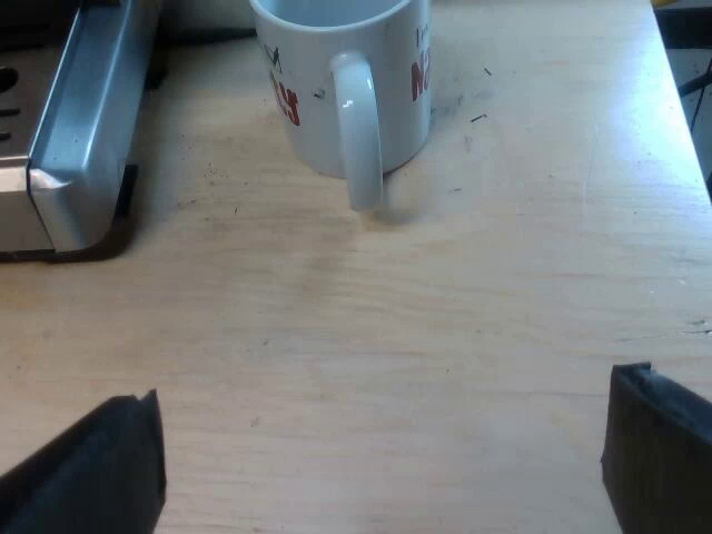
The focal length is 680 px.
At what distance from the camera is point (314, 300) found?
0.33m

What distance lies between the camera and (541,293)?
31.8 centimetres

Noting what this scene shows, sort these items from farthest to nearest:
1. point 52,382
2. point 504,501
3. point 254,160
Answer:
1. point 254,160
2. point 52,382
3. point 504,501

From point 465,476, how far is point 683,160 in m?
0.20

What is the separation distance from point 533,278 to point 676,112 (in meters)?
0.13

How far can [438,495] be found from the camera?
0.27 meters

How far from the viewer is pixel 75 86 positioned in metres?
0.34

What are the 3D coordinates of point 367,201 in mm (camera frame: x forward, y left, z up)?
(315, -1, 36)

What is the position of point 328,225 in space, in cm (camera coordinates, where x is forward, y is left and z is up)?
(35.1, 1.9, 2.8)

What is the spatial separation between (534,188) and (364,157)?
10.4cm

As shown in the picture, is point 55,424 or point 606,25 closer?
point 55,424

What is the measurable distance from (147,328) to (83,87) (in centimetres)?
12.5

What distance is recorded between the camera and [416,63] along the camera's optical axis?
32.0cm

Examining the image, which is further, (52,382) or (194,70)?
(194,70)

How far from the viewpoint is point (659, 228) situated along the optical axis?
1.089ft

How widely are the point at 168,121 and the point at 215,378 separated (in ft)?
0.56

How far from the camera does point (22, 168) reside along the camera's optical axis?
313 mm

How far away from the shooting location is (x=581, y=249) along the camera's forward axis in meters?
0.33

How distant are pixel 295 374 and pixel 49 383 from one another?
114mm

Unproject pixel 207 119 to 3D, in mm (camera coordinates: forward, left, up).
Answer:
(399, 93, 94)

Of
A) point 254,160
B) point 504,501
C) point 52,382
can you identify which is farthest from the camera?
point 254,160

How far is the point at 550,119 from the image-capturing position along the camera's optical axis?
0.38 metres

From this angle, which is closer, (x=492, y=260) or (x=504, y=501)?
(x=504, y=501)
